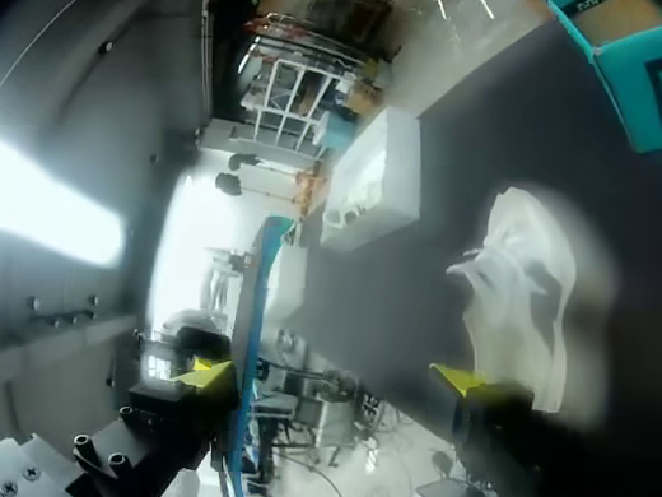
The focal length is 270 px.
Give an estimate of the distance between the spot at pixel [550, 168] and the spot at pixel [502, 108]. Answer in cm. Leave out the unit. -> 17
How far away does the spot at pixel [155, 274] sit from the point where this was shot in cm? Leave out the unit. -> 383
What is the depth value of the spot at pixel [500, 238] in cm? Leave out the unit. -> 26
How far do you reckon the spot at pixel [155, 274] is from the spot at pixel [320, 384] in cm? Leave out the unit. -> 336
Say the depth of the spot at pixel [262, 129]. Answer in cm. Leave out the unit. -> 501
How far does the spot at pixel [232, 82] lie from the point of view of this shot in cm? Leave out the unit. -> 437
